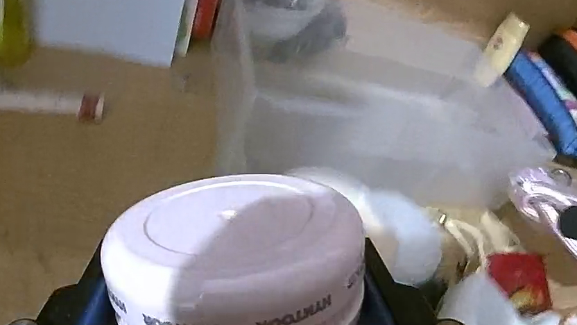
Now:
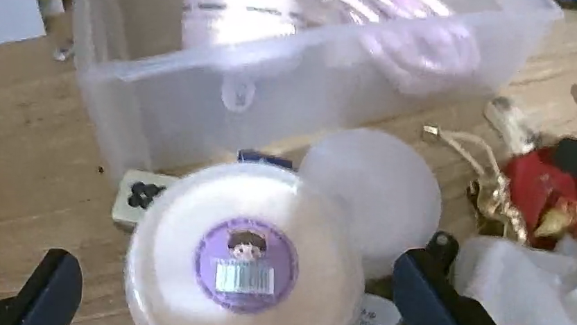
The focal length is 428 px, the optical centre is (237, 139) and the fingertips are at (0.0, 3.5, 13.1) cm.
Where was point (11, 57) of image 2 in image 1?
[134, 72]
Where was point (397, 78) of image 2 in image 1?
[429, 169]
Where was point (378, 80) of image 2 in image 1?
[414, 168]
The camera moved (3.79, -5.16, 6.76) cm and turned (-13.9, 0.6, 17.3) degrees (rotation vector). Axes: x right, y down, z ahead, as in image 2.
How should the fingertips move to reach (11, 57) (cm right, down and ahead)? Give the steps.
Match in image 1: (134, 72)
Lens distortion: too large to triangulate
Estimated depth ≈ 24.0 cm
Right of the camera ≈ -14.3 cm
Down from the camera ≈ -5.2 cm
From the fingertips = (right, down, depth) - fingertips = (-14.3, -5.2, 24.0) - (0.0, 3.5, 13.1) = (-14.3, -8.7, 10.9) cm
Between the fingers? no
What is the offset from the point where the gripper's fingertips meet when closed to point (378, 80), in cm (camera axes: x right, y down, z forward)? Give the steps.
Match in image 1: (414, 168)
Lens distortion: small
Without the rotation = (414, 168) rotated by (13.9, -0.6, -17.3) degrees = (399, 10)
Parallax in y = 10 - 80 = -70 px
Pixels from centre = 10 - 139 = -129 px
Depth = (focal length × move down - pixels from centre × move ahead) / parallax = (428 × (-5.16) - (-129) × 6.76) / (-70) = (-2208.48 - (-872.04)) / (-70) = -1336.44 / (-70) = 19.1 cm
Right of the camera ≈ 6.6 cm
Down from the camera ≈ -2.7 cm
From the fingertips = (right, down, depth) - fingertips = (6.6, -2.7, 19.1) - (0.0, 3.5, 13.1) = (6.6, -6.2, 6.0) cm
Between the fingers? no
